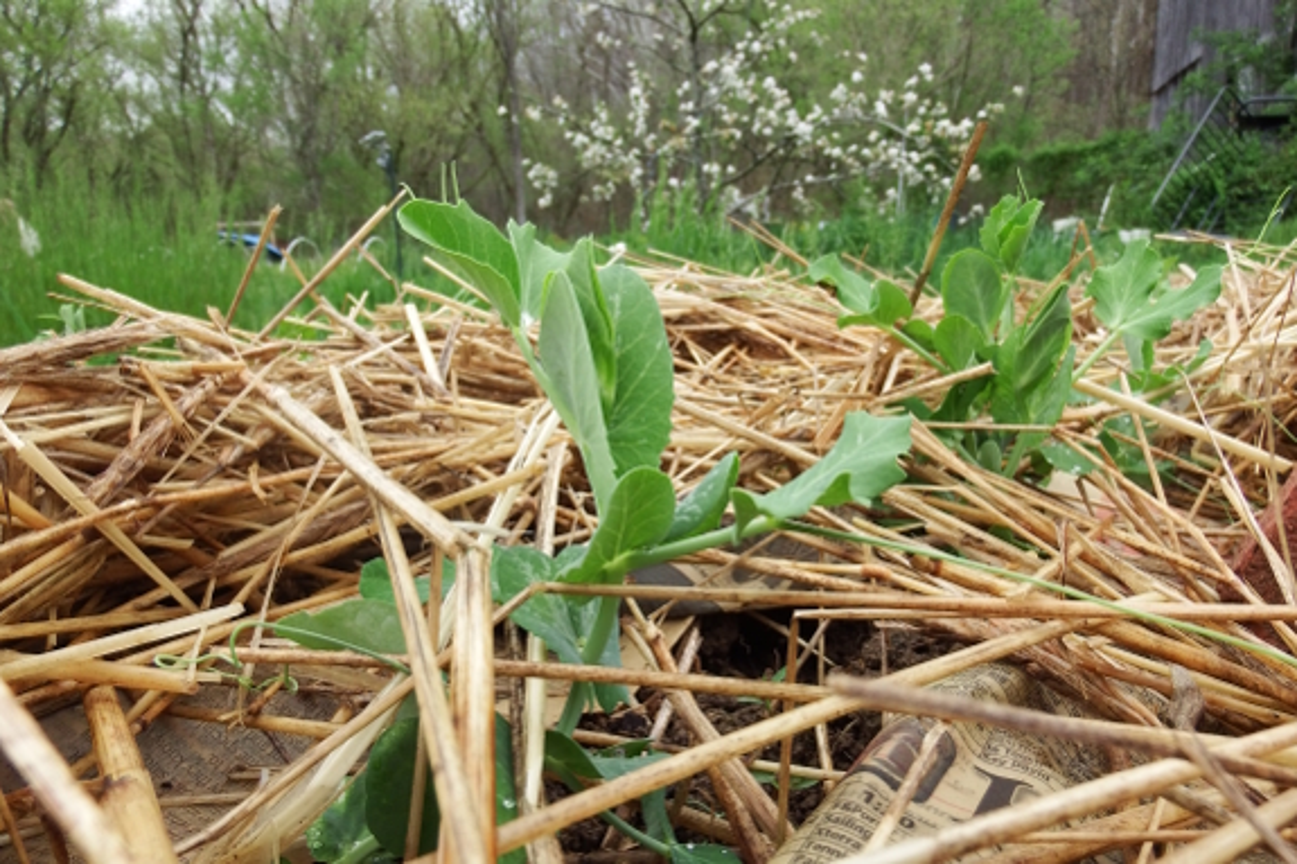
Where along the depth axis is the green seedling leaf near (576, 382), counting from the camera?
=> 21.2 cm or so.
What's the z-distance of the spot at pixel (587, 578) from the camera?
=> It's about 22.3 cm away.
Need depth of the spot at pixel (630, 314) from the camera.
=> About 23.7 cm from the camera.
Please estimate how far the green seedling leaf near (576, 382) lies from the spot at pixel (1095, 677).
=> roughly 15.5 cm
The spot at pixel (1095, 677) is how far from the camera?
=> Maybe 25.6 cm.
